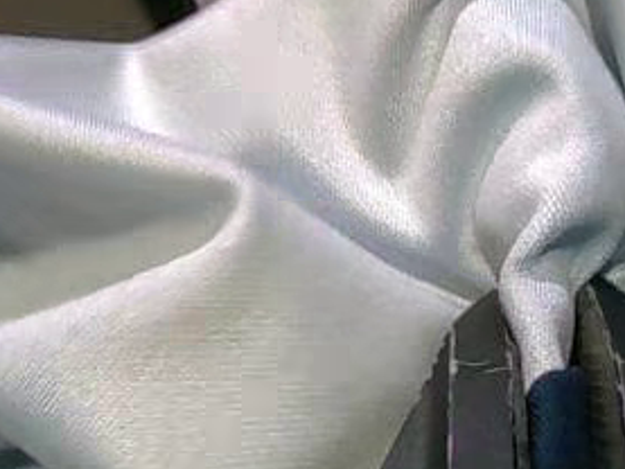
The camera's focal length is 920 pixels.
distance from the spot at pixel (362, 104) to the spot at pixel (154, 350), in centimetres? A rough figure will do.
4
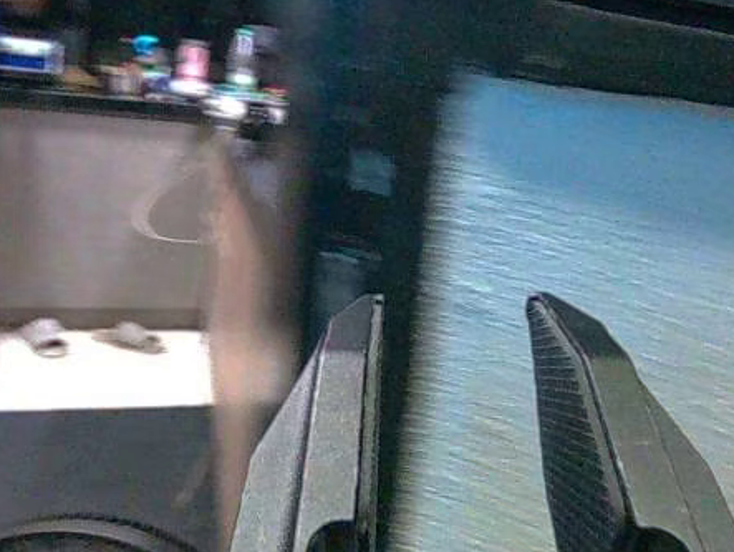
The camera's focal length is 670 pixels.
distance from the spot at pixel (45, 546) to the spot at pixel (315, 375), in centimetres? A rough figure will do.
56
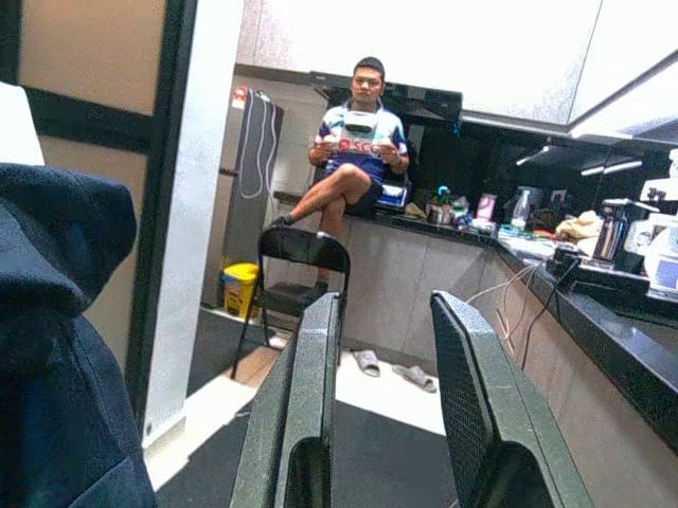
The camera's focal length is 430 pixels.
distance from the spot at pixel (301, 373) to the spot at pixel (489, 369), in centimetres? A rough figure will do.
3
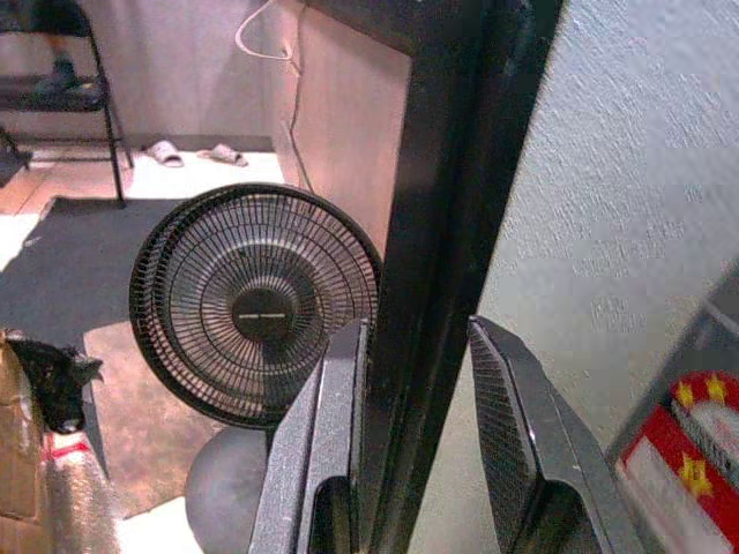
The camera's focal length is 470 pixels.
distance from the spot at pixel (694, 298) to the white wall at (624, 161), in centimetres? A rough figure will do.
18
